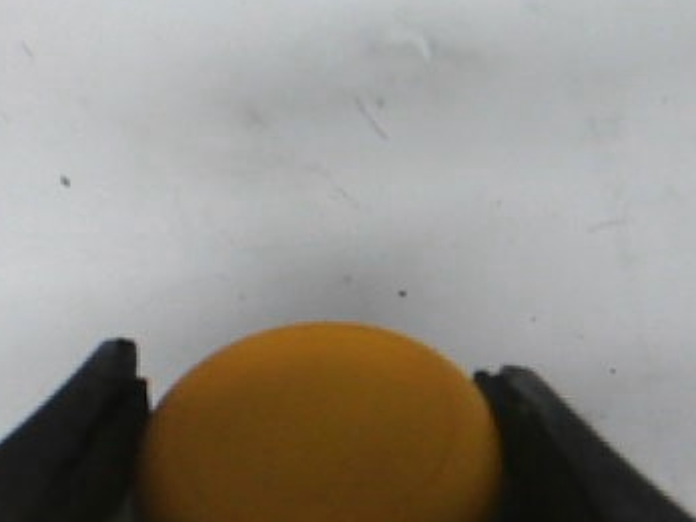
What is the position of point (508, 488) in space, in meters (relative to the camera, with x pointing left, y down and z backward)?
(-0.017, 0.024, -0.108)

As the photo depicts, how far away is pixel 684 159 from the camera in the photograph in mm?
240

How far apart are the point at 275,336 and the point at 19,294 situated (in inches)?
5.84

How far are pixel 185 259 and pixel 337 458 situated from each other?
150mm

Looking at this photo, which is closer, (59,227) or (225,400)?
(225,400)

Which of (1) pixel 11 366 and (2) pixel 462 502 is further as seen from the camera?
(1) pixel 11 366

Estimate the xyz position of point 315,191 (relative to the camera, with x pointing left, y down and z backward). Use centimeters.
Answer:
(0.8, -1.7, -24.1)

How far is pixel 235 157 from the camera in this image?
240mm

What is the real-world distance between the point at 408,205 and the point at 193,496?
0.497ft

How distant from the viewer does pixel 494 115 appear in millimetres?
239

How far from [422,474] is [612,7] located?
0.561ft

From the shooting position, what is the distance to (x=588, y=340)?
0.800 feet

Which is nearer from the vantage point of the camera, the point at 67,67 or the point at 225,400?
the point at 225,400

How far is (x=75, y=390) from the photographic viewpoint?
0.106 m

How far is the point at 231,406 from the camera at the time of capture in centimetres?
10.5

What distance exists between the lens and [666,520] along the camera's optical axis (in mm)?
86

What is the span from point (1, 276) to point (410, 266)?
3.98 inches

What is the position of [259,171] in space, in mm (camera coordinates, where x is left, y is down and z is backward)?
(22, -22, -241)

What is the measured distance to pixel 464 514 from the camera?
97mm

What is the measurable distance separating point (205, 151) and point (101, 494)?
6.01 inches

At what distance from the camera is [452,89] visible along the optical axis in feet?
0.783
